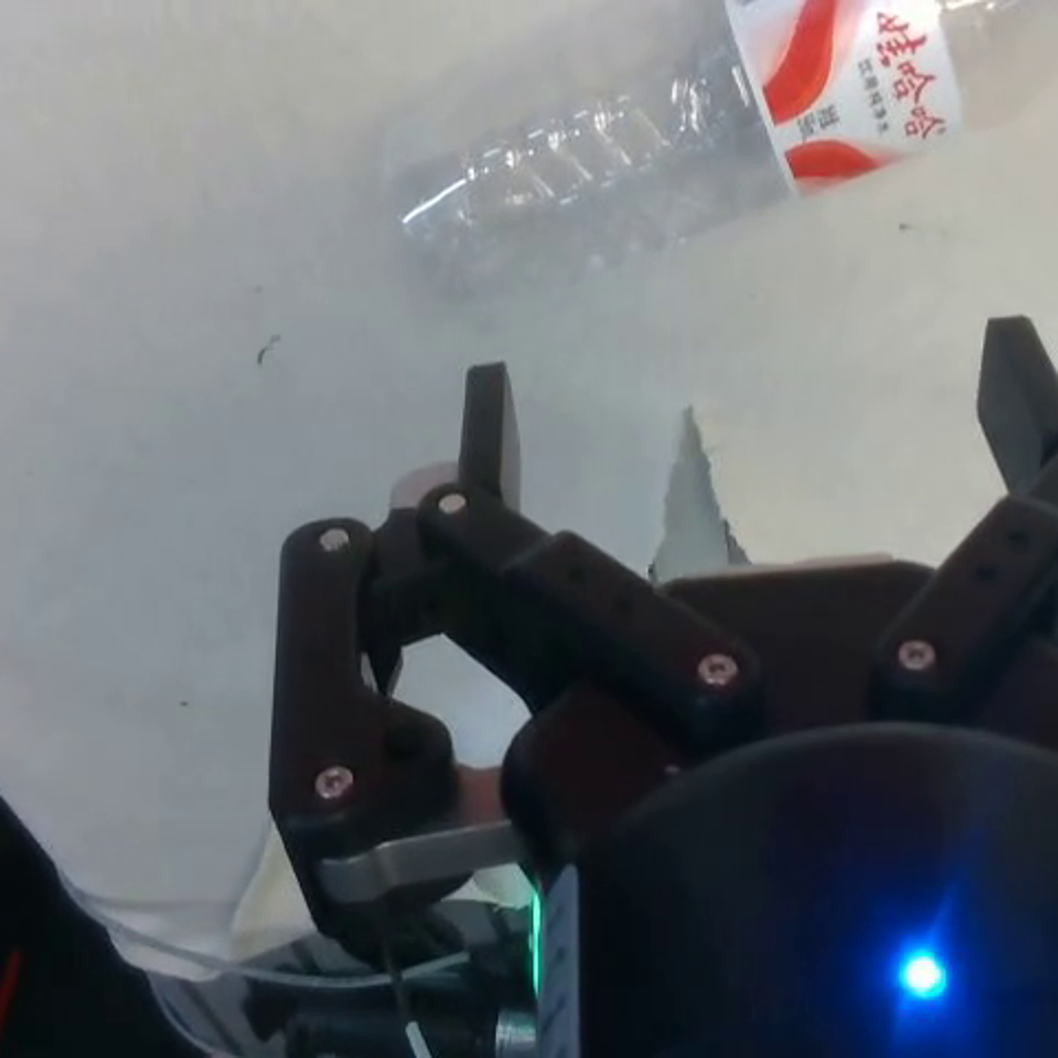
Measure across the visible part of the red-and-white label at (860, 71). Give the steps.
Real size ≈ 4.7 cm
Endpoints: (761, 96), (949, 49)
Size in the image = √((949 − 761)² + (96 − 49)²) = 194 px
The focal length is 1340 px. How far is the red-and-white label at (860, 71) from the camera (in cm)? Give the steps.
Depth = focal length × real size / size in the image = 1340 × 4.7 / 194 = 32.5 cm
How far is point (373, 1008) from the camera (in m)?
0.77
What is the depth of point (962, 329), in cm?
47.0
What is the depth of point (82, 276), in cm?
46.2
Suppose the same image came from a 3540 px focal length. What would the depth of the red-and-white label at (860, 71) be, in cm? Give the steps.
Depth = focal length × real size / size in the image = 3540 × 4.7 / 194 = 85.8 cm
